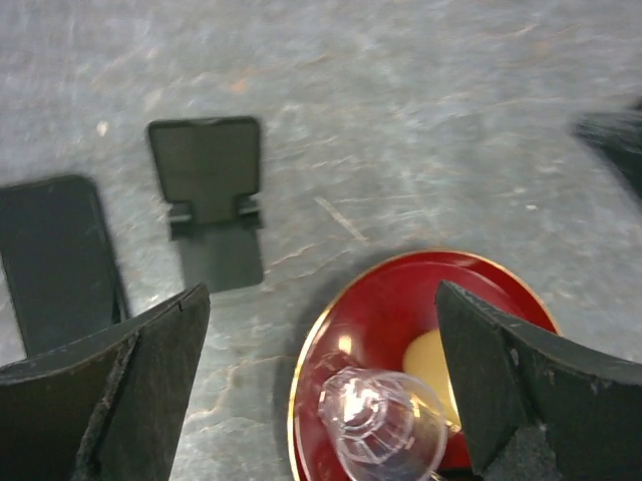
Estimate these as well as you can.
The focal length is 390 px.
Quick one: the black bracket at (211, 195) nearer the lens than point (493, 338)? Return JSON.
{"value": false}
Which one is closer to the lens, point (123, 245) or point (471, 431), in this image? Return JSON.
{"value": "point (471, 431)"}
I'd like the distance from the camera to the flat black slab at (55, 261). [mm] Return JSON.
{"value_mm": 310}
